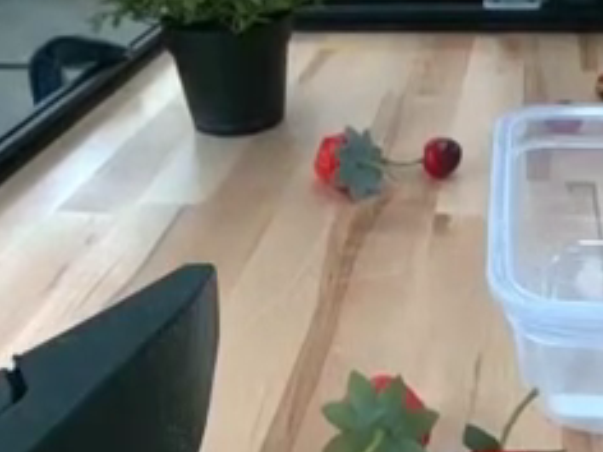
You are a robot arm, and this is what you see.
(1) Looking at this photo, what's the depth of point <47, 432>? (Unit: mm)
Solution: ~66 mm.
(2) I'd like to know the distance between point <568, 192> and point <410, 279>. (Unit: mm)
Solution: ~94 mm.
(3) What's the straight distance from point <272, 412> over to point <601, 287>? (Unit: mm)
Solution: ~151 mm.
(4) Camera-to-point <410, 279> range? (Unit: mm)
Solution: ~397 mm.
